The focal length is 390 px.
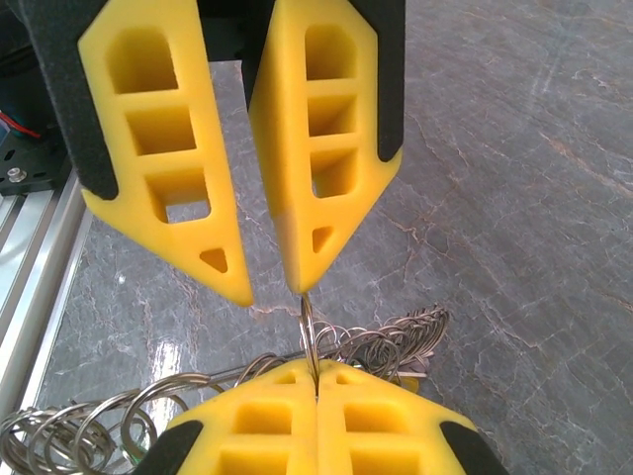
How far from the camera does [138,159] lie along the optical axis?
69 millimetres

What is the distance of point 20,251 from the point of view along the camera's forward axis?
0.29m

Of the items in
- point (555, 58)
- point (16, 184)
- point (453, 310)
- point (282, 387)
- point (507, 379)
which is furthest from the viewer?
point (555, 58)

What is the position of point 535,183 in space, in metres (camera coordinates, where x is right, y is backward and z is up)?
(0.169, -0.302, 0.040)

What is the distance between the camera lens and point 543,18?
488 mm

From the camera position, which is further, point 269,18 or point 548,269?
point 548,269

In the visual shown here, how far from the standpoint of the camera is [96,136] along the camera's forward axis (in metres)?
0.07

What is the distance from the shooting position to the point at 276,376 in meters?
0.08

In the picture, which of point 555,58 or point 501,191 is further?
point 555,58

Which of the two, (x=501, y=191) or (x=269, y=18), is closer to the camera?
(x=269, y=18)

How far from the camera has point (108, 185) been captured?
68 mm

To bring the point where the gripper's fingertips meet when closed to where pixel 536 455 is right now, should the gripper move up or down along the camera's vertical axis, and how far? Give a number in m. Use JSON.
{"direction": "down", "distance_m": 0.072}

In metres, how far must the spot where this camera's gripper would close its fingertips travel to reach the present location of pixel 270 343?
0.14

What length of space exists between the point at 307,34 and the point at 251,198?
0.789 ft

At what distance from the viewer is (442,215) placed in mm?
286

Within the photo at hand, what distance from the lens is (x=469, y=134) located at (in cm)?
34.6

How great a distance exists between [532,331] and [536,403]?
0.04 metres

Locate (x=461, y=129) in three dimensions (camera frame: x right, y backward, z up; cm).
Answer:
(12.8, -35.1, 9.6)

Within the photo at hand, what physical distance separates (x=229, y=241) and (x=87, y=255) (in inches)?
10.02

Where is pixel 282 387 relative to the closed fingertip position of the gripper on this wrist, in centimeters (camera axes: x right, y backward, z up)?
(-0.8, 1.8, 0.5)

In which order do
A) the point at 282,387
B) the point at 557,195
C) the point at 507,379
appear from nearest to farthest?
the point at 282,387
the point at 507,379
the point at 557,195

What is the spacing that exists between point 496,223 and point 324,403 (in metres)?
0.25

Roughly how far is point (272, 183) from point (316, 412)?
2.22 inches

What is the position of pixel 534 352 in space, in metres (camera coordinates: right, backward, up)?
(0.121, -0.217, -0.067)

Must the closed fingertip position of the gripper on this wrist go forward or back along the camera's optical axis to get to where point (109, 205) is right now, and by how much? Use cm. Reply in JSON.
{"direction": "back", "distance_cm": 2.4}

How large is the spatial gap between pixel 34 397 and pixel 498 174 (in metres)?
0.35

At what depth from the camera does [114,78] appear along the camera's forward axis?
0.07 meters
